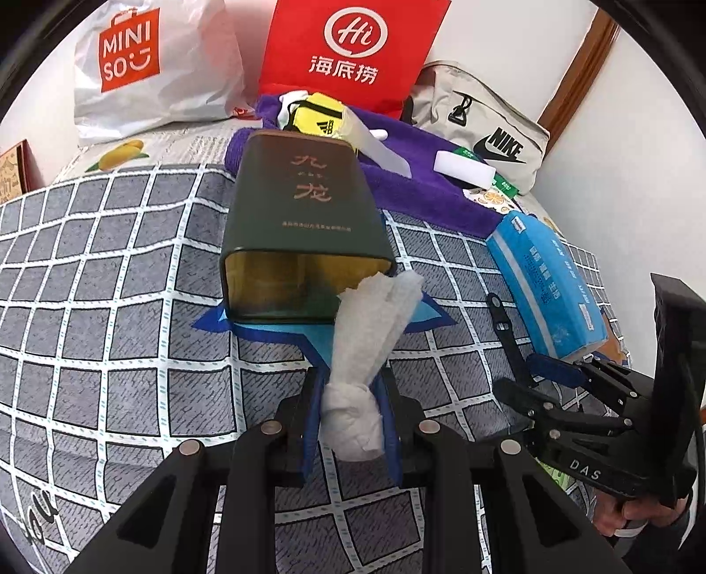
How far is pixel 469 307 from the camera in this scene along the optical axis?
208 millimetres

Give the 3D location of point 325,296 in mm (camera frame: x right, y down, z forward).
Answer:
(-12, -5, 139)

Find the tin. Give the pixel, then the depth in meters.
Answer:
[305, 220], 0.113 meters

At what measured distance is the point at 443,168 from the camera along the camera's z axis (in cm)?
31.3

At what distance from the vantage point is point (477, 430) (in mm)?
146

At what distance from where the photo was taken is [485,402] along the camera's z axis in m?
0.161

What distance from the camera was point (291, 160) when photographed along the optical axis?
136 mm

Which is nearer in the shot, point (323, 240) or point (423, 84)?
point (323, 240)

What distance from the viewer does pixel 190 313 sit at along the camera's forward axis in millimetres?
132

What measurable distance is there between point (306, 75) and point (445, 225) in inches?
11.35

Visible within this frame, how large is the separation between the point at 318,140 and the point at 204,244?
0.105 m

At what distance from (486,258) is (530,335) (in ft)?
0.301

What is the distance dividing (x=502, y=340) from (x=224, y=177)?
0.870 feet

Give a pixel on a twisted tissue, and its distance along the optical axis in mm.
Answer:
(370, 335), 120 mm

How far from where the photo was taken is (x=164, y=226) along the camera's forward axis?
0.489 ft

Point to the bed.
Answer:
[110,282]

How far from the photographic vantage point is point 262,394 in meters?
0.127

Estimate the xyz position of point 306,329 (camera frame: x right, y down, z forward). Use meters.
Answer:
(-0.024, 0.013, 0.156)

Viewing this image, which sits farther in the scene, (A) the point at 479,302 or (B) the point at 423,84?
(B) the point at 423,84

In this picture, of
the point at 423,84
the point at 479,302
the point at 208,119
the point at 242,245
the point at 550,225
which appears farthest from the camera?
the point at 550,225
